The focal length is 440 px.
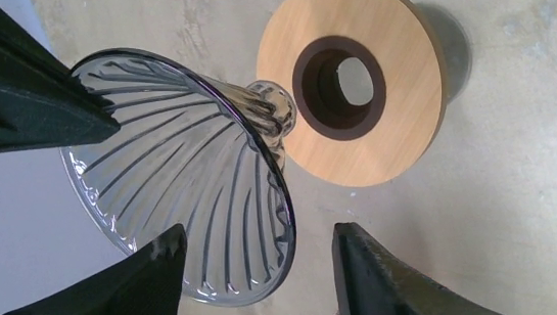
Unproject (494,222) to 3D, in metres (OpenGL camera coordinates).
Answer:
(0.182, -0.055, -0.364)

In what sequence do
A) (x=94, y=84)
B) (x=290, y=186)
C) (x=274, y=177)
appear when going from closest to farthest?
(x=274, y=177)
(x=94, y=84)
(x=290, y=186)

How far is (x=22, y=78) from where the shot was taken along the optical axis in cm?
14.1

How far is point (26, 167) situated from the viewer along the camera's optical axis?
70.0 centimetres

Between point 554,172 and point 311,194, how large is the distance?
0.234 meters

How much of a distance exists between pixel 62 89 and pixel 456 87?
0.293m

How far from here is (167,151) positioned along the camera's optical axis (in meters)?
0.198

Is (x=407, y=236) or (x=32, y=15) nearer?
(x=407, y=236)

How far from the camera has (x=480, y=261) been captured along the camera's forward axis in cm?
38.2

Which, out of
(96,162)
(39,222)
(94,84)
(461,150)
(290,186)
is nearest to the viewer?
(94,84)

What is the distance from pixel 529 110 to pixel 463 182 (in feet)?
0.262

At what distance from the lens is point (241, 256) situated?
0.182m

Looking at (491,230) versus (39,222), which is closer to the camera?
(491,230)

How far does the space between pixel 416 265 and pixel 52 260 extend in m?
0.570

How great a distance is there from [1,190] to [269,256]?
2.145 ft

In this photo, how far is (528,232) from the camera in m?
0.349

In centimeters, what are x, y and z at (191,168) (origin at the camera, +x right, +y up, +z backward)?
(-3.9, -0.5, -20.2)

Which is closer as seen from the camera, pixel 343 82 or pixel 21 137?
pixel 21 137

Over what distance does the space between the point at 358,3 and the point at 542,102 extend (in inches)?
7.08

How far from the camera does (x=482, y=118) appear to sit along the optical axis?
344 millimetres

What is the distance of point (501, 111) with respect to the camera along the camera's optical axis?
33.4 cm

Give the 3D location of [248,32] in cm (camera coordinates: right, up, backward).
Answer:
(-3.1, 13.1, -46.0)

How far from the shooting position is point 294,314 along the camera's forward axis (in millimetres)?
558
